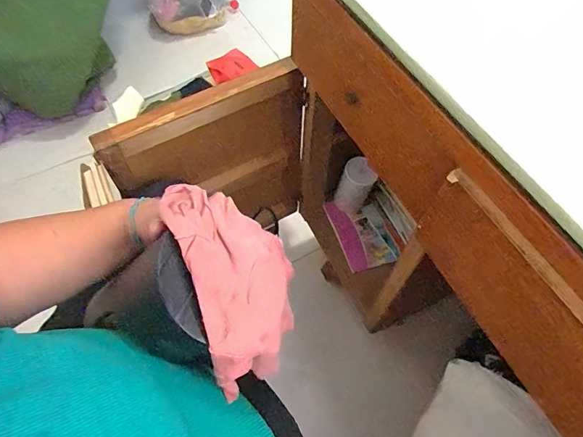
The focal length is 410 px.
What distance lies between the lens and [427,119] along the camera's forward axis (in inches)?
28.97

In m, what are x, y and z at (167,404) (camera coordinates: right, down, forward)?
(-0.113, 0.170, 0.371)

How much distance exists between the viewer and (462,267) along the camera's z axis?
84.5 cm

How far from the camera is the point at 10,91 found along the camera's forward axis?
1208 mm

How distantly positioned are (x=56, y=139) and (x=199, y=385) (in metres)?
1.070

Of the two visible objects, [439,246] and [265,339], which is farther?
[439,246]

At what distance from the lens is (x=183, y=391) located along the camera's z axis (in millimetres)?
374

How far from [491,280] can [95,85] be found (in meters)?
1.243

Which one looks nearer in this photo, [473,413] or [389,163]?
[473,413]

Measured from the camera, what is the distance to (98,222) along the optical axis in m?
0.407

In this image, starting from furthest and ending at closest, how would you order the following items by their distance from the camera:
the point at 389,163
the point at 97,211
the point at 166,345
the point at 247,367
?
the point at 389,163, the point at 97,211, the point at 166,345, the point at 247,367

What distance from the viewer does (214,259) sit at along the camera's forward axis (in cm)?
31.5

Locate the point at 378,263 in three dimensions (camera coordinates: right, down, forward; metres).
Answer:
(0.192, 0.099, 0.890)

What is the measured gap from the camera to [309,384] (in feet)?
2.830

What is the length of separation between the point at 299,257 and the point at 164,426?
0.690 meters

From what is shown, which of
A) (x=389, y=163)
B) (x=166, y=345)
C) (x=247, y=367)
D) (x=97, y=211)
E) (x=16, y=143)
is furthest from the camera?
(x=16, y=143)

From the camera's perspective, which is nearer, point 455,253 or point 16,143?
point 455,253

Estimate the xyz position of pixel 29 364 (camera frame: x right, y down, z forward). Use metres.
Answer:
(-0.219, 0.122, 0.340)

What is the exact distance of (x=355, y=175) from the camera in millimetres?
844

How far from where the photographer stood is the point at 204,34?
4.921ft

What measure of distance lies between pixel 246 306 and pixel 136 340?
120mm

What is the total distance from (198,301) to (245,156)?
1.515 feet

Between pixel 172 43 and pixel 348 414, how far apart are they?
53.82 inches
